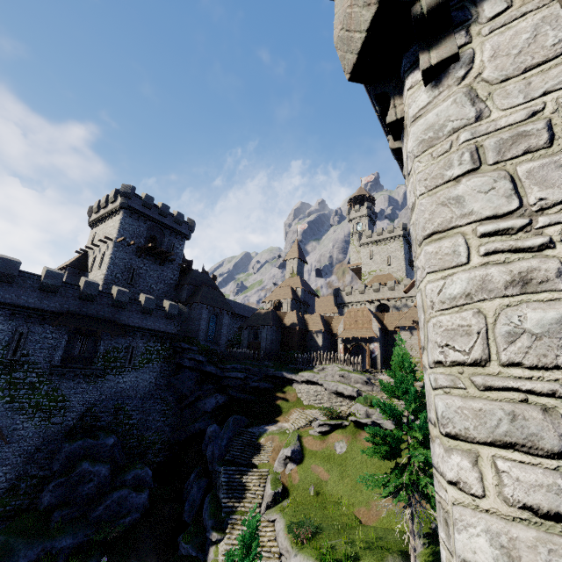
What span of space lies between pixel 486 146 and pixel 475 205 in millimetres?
520

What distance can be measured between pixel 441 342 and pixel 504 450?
73cm

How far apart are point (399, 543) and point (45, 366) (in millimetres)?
28690

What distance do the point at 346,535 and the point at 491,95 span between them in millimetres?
21486

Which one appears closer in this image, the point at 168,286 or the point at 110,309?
the point at 110,309

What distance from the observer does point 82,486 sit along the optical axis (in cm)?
2173

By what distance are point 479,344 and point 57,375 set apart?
1251 inches

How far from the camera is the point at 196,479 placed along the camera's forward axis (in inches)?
1025

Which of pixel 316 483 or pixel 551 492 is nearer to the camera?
pixel 551 492

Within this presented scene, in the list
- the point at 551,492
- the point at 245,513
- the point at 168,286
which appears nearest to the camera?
the point at 551,492

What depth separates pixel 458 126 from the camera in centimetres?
243

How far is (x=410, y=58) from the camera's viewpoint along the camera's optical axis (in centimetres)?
313

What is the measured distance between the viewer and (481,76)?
2430 millimetres

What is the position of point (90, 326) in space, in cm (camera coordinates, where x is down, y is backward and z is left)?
(422, -2622, 1774)

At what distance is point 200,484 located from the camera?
84.4 feet

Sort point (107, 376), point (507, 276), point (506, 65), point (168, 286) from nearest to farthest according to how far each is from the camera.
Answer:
point (507, 276), point (506, 65), point (107, 376), point (168, 286)

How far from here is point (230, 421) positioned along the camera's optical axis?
30.2 meters

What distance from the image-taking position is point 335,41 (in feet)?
12.2

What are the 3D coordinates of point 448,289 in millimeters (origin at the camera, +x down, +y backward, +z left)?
(65, -2193, -1306)

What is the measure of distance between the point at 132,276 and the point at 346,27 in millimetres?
38696

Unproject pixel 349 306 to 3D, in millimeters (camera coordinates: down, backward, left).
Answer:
(5574, -60469, -14834)

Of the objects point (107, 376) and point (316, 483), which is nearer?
point (316, 483)

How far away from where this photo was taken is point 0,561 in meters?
17.3
